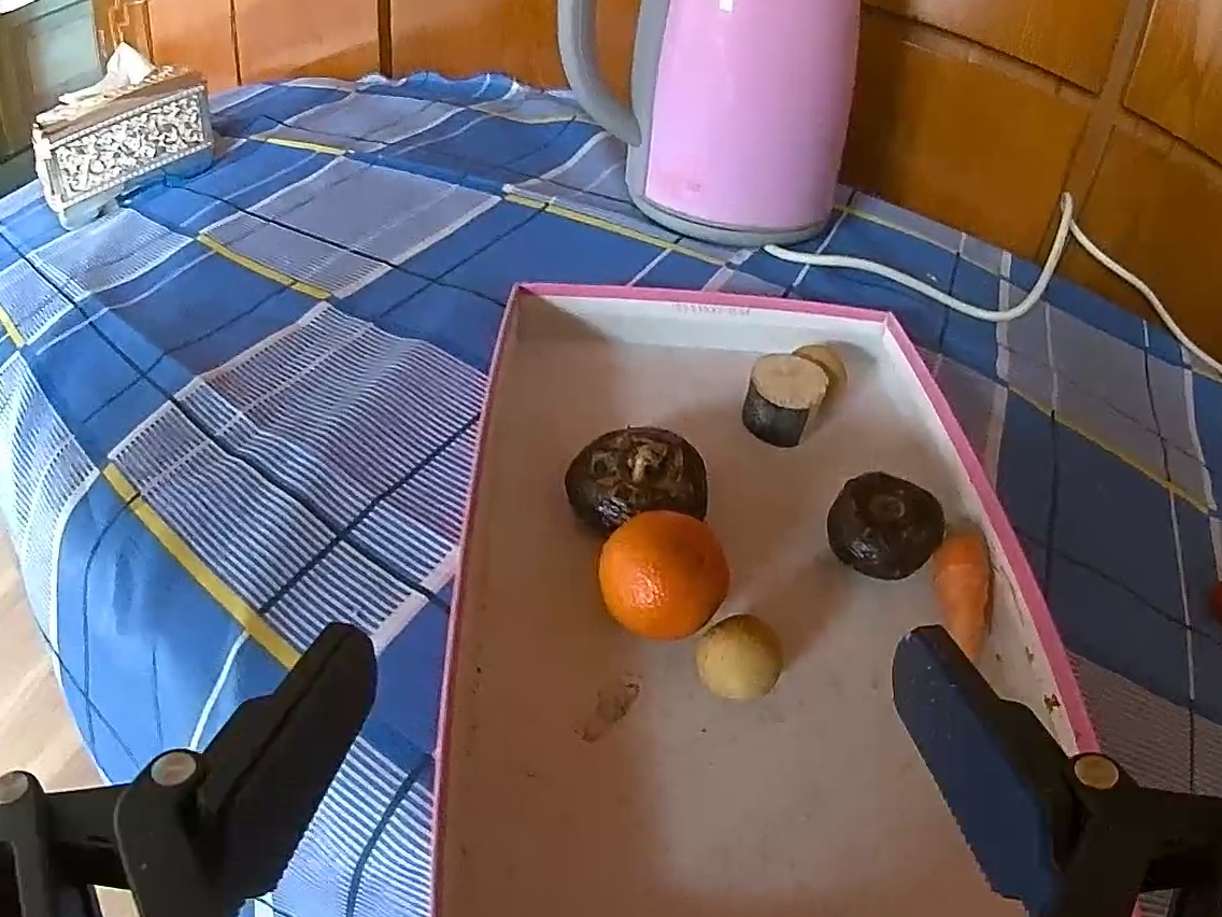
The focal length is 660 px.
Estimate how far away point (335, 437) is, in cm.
24.7
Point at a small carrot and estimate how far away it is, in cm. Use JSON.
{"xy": [963, 560], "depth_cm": 21.1}
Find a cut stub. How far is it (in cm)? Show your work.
Position in the image: (784, 390)
Opposite edges: (760, 440), (801, 358)
Apparent size = sqrt((801 - 760)^2 + (440 - 358)^2) = 92 px
True size ≈ 4.0 cm
Depth = focal length * true size / apparent size = 660 * 4.0 / 92 = 28.7 cm
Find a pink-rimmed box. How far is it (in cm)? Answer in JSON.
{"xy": [688, 890], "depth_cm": 14.4}
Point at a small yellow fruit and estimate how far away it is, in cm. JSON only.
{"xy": [742, 652], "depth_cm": 17.5}
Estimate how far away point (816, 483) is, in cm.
25.6
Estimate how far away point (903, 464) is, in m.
0.269
